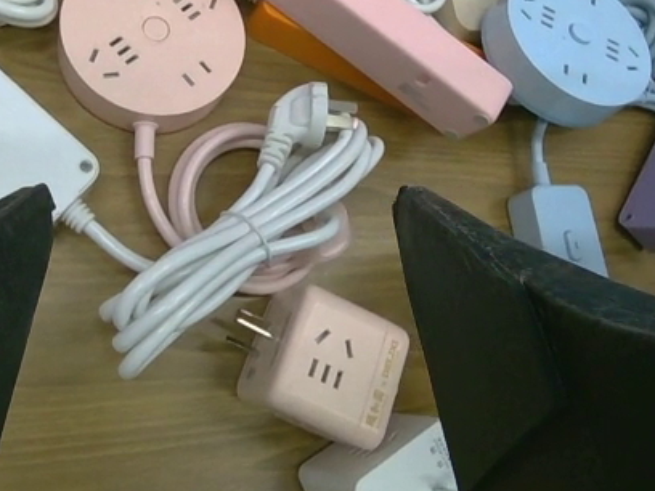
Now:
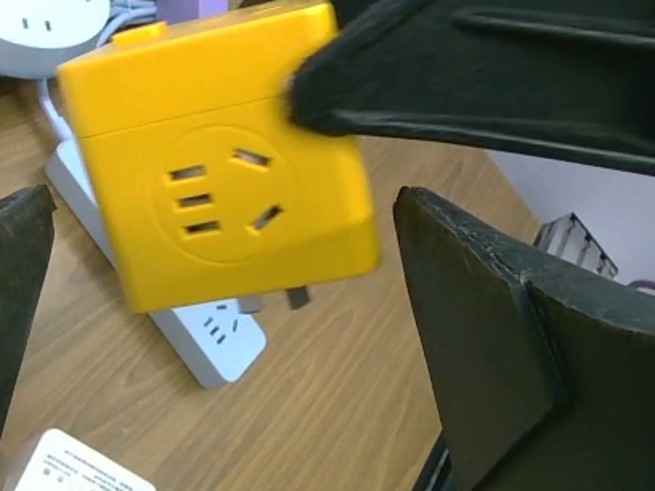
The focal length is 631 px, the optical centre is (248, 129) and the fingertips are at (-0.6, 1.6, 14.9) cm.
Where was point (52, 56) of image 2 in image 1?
[572, 106]
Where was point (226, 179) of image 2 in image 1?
out of view
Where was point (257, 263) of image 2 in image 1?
out of view
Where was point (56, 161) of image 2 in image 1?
[526, 199]
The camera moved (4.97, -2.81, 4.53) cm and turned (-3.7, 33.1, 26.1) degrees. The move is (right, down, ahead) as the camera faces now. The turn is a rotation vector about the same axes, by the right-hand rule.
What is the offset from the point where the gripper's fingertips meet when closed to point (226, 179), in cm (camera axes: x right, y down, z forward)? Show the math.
Same point in image 1: out of view, so can't triangulate
Estimated depth ~ 12.9 cm
Right of the camera = (x - centre x) * depth / focal length = (226 - 248) * 12.9 / 631 = -0.4 cm
Down from the camera = (y - centre y) * depth / focal length = (179 - 129) * 12.9 / 631 = 1.0 cm
From the fingertips = (right, down, depth) - fingertips = (-0.4, 1.0, 12.9) - (-0.6, 1.6, 14.9) = (0.2, -0.6, -2.0) cm
Between the fingers? no
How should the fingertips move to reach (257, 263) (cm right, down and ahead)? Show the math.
Same point in image 1: out of view, so can't triangulate
Estimated depth ~ 13.4 cm
Right of the camera = (x - centre x) * depth / focal length = (257 - 248) * 13.4 / 631 = 0.2 cm
Down from the camera = (y - centre y) * depth / focal length = (263 - 129) * 13.4 / 631 = 2.8 cm
From the fingertips = (right, down, depth) - fingertips = (0.2, 2.8, 13.4) - (-0.6, 1.6, 14.9) = (0.8, 1.2, -1.5) cm
Between the fingers? yes
